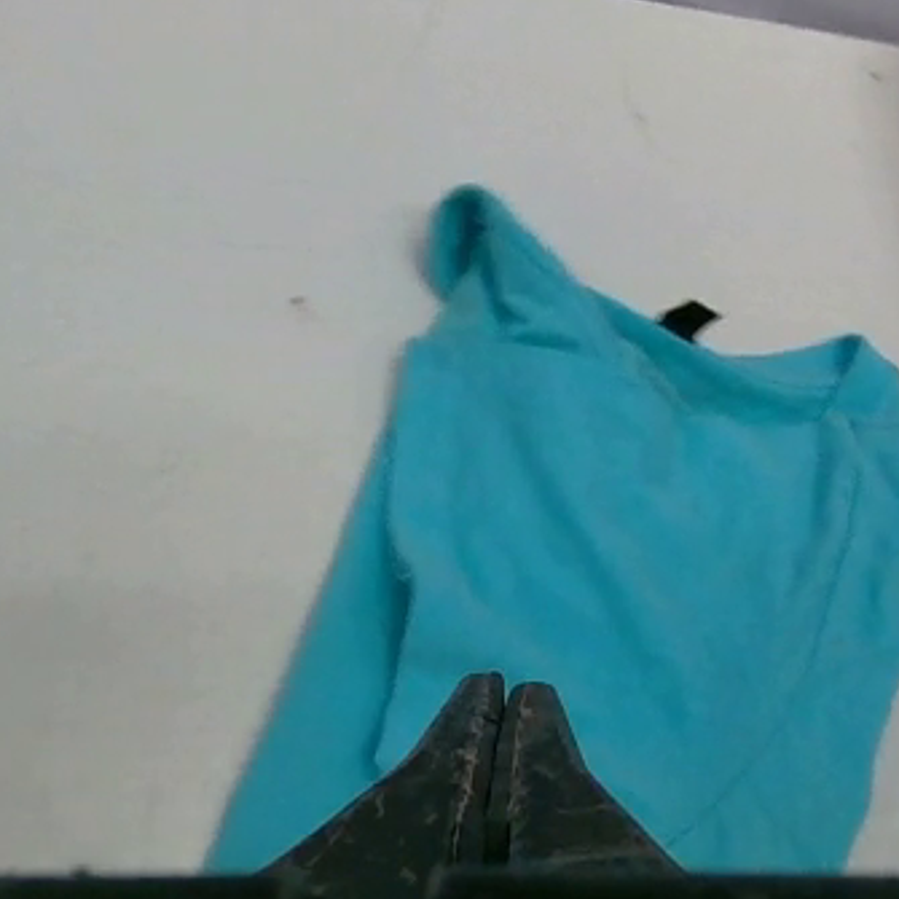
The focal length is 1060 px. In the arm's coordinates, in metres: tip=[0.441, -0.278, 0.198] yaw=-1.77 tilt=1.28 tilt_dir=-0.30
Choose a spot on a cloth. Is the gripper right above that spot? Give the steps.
Cloth: at (680, 535)
Spot straight below the gripper: (341, 863)
Offset right in the picture: about 0.106 m
Offset up in the picture: about 0.114 m
Picture right, in the arm's axes = (cos(yaw), sin(yaw)) = (cos(-1.77), sin(-1.77)) = (-0.198, -0.980)
Picture up, in the arm's axes = (-sin(yaw), cos(yaw)) = (0.980, -0.198)
Move = offset right * picture right + offset up * picture up = 0.106 * (-0.198, -0.980) + 0.114 * (0.980, -0.198) = (0.091, -0.126) m
Goal = tip + move = (0.441, -0.278) + (0.091, -0.126) = (0.532, -0.404) m
Distance to move = sqrt(0.091^2 + (-0.126)^2) = 0.155 m
Lined up (within 0.02 m)? 0.155 >= 0.02, so no
